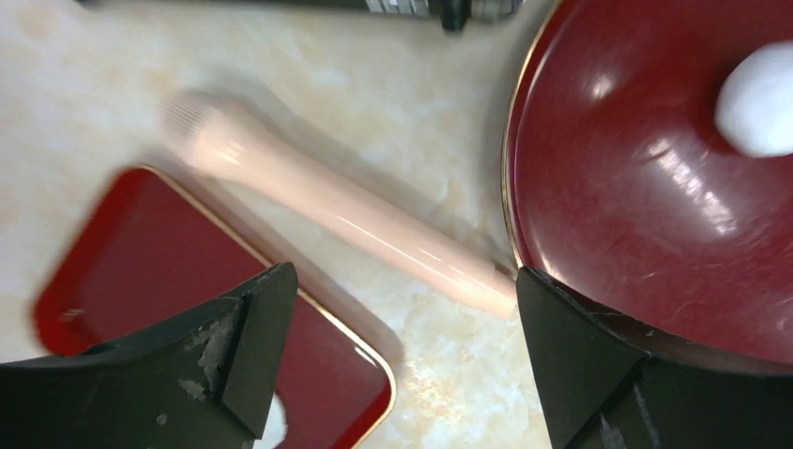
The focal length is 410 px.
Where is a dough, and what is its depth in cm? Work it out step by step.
Pixel: (756, 97)
Edge pixels: (754, 52), (754, 156)
Size in the image = 156 − 52 = 104 px
True size ≈ 5.2 cm
Depth = focal length × true size ÷ size in the image = 410 × 5.2 ÷ 104 = 20.5 cm
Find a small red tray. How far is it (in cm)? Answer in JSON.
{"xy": [158, 257], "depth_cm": 28.7}
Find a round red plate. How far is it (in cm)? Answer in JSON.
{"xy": [651, 215], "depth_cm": 23.9}
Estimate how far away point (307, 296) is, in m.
0.260
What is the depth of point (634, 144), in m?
0.235
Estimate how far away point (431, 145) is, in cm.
25.3
